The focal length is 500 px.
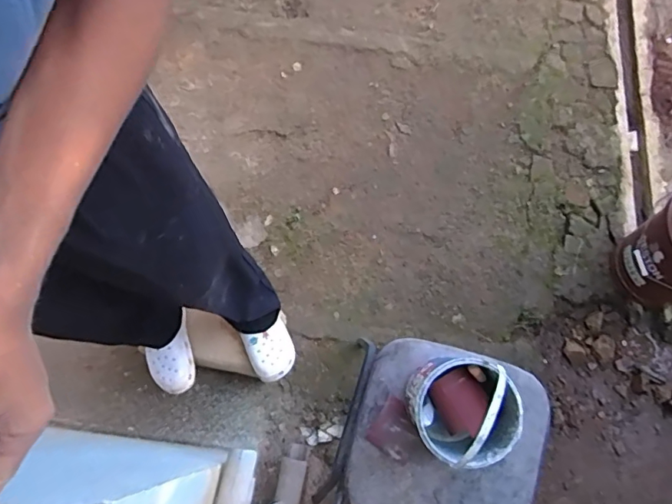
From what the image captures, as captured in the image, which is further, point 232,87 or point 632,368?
point 232,87

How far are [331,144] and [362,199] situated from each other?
9.22 inches

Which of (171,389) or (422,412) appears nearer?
(422,412)

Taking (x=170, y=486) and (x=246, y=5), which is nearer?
(x=170, y=486)

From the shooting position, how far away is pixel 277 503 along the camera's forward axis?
119.4 centimetres

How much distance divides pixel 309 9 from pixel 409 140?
2.146ft

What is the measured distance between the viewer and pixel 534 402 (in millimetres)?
1037

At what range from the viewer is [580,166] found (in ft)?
5.55

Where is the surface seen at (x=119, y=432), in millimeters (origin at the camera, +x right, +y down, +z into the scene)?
(-580, 486, 1373)

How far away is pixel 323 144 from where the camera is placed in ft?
5.74

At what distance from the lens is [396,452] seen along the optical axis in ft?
3.33

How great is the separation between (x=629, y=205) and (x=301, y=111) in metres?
1.18

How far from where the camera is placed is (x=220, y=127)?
69.06 inches

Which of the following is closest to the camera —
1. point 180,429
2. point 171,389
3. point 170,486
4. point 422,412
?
point 170,486

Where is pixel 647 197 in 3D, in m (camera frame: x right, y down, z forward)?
(1.085, -0.189, 1.697)

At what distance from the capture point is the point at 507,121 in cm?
175.8

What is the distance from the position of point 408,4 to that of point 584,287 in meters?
1.23

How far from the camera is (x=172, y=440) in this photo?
1378mm

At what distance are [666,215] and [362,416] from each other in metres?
0.96

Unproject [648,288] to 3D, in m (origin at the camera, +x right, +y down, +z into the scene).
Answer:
(0.928, 0.108, 1.438)

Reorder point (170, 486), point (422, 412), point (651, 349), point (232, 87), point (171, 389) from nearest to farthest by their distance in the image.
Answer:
point (170, 486), point (422, 412), point (171, 389), point (651, 349), point (232, 87)

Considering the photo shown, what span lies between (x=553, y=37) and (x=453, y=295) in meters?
1.09

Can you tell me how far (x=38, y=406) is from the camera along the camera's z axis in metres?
0.33
